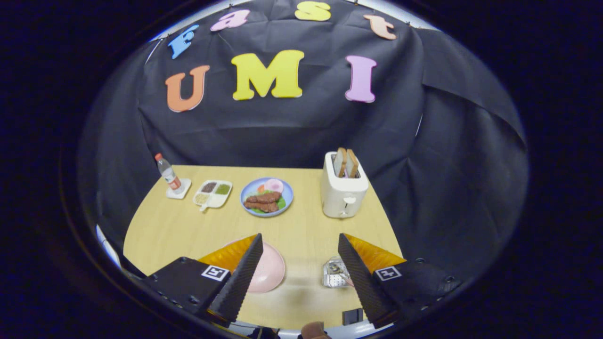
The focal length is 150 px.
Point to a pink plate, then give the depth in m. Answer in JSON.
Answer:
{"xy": [271, 270], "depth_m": 0.321}

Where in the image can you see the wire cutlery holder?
(333,273)

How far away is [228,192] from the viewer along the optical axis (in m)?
0.55

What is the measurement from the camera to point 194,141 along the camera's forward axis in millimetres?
670

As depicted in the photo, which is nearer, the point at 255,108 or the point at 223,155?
the point at 255,108

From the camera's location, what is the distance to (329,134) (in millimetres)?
733

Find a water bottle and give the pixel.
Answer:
[168,174]

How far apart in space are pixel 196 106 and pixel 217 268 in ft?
2.77

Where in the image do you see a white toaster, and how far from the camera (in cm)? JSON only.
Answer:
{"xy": [344, 188], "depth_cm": 41.5}

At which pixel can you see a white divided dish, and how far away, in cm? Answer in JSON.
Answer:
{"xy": [213, 193], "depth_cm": 53.2}

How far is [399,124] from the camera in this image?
2.230ft

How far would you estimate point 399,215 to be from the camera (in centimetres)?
92.2

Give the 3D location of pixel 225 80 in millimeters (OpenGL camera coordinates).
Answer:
(-378, 499, -505)

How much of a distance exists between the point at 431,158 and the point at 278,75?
924mm

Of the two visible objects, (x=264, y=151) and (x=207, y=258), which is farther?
(x=264, y=151)

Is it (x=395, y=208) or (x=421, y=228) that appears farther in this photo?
(x=395, y=208)

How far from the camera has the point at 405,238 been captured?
2.776 ft

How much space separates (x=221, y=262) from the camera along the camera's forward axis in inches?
2.92

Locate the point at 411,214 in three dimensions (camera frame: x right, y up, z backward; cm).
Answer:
(72.5, -33.0, -81.3)

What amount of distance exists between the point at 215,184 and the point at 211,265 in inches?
23.89

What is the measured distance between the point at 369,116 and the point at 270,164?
0.60m

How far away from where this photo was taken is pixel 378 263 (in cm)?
7.7
